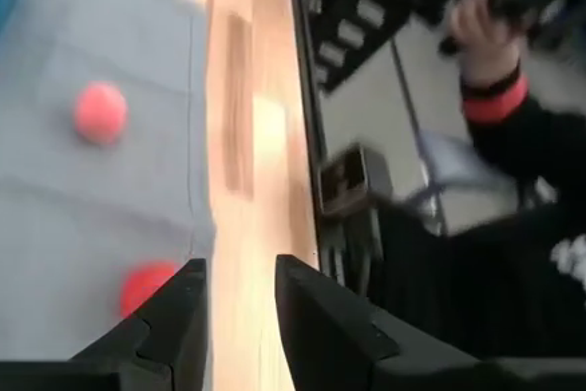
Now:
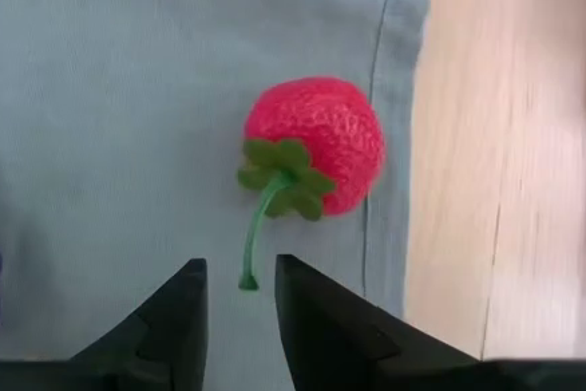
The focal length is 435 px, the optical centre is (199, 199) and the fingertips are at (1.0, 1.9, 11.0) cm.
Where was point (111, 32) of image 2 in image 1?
[25, 228]
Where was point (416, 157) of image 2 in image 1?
[215, 312]
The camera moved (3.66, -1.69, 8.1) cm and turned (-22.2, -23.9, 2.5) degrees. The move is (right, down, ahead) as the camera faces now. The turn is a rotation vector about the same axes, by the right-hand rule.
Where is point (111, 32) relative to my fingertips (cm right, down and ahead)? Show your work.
In image 1: (25, 228)
Lens distortion: small
Without the rotation = (25, 228) rotated by (22.2, 23.9, -2.5) degrees = (211, 60)
Shift in x = 211 - 111 = 100 px
Pixels from centre = 211 - 199 = 12 px
Depth = (focal length * move right - pixels from centre * move ahead) / shift = (435 * 3.66 - 12 * 8.1) / 100 = (1592.1 - 97.2) / 100 = 1494.9 / 100 = 14.9 cm
Right of the camera = (x - centre x) * depth / focal length = (111 - 199) * 14.9 / 435 = -3.0 cm
Down from the camera = (y - centre y) * depth / focal length = (32 - 199) * 14.9 / 435 = -5.7 cm
From the fingertips = (right, down, depth) - fingertips = (-3.0, -5.7, 14.9) - (1.0, 1.9, 11.0) = (-4.0, -7.6, 3.9) cm
Between the fingers? no
